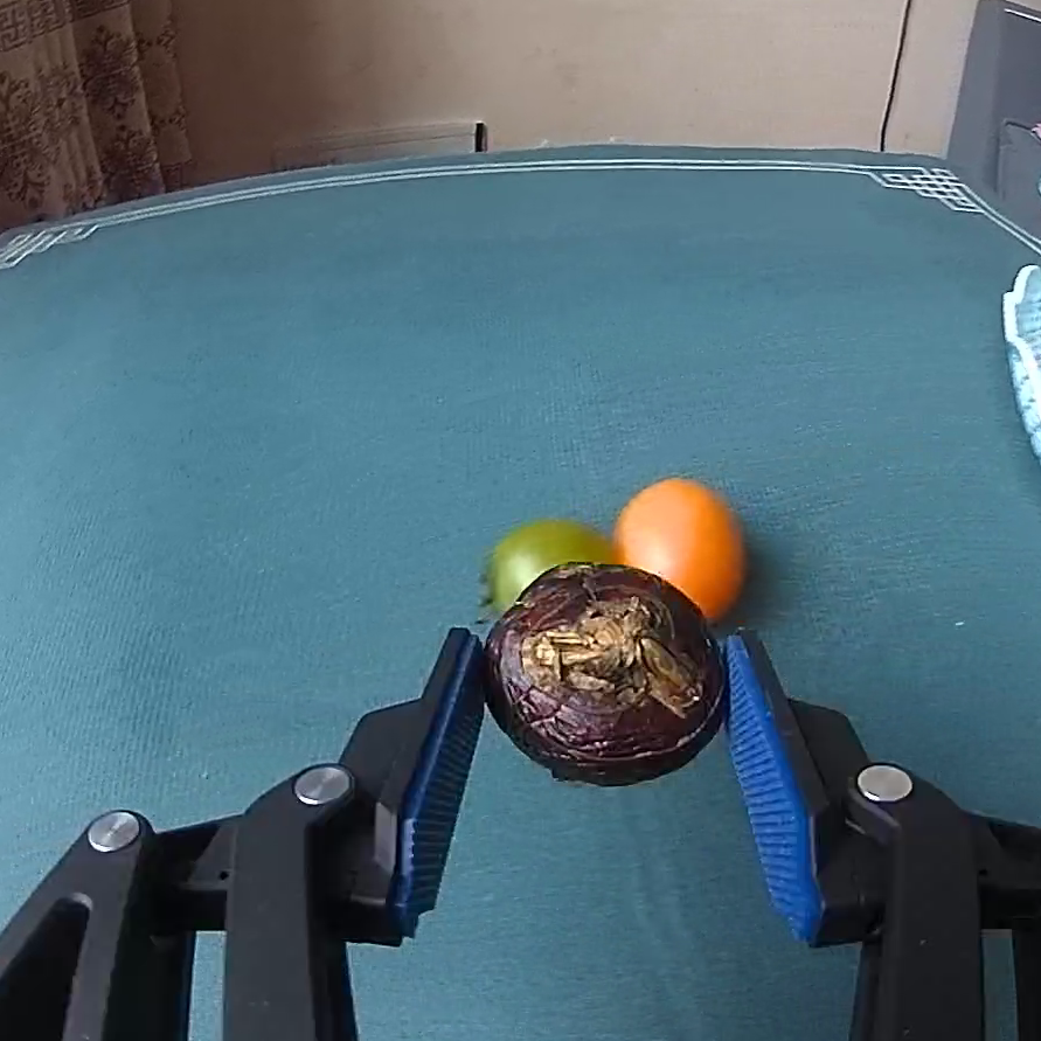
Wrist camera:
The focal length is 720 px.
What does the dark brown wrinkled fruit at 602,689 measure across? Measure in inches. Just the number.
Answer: 1.5
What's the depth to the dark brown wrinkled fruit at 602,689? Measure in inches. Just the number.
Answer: 4.3
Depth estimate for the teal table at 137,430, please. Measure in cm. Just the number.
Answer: 24.4
